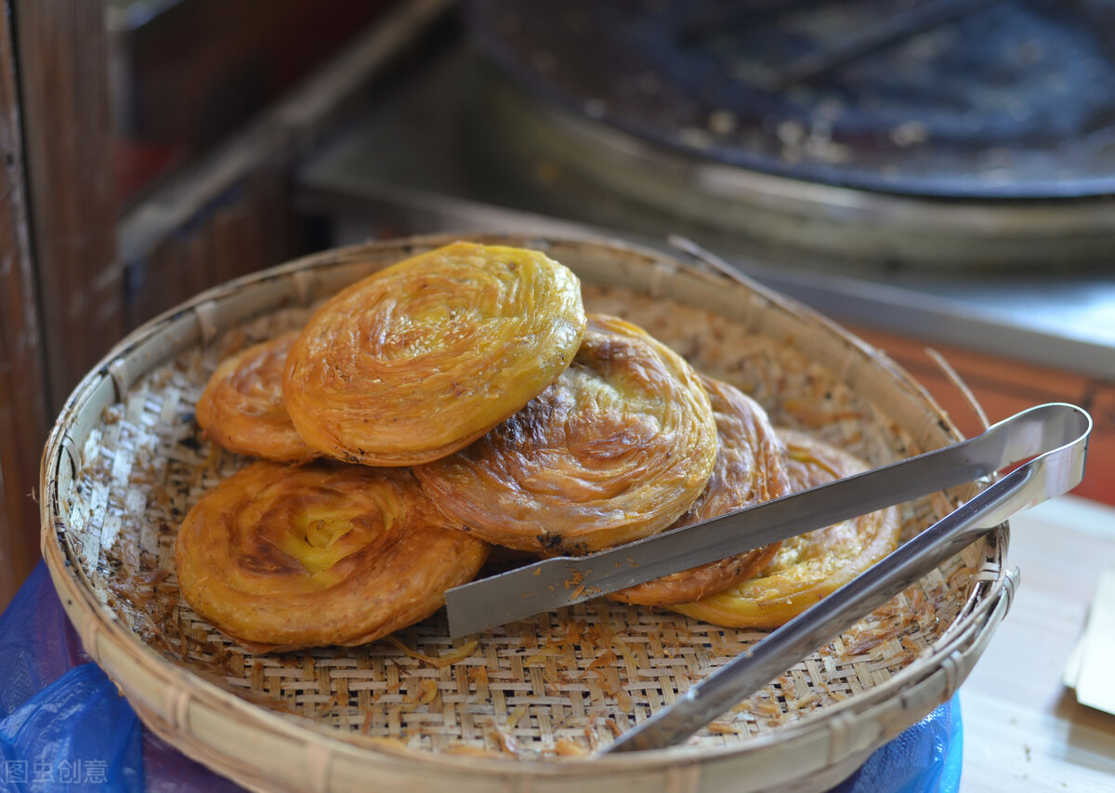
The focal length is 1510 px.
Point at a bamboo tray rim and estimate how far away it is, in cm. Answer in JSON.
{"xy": [455, 763], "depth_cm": 44.8}
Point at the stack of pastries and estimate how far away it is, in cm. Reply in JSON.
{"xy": [481, 459], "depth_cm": 53.7}
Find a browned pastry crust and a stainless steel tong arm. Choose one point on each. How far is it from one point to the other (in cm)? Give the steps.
Browned pastry crust: at (319, 556), depth ≈ 54.8 cm
Stainless steel tong arm: at (757, 524), depth ≈ 54.1 cm
Gap in the image plane ≈ 15.8 cm
Depth gap = 54.8 − 54.1 = 0.7 cm
Straight-line distance = √(gap in the image plane² + depth gap²) = √(15.8² + 0.7²) = 15.8 cm
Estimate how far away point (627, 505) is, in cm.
52.7
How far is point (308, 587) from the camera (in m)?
0.530
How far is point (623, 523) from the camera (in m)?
0.524
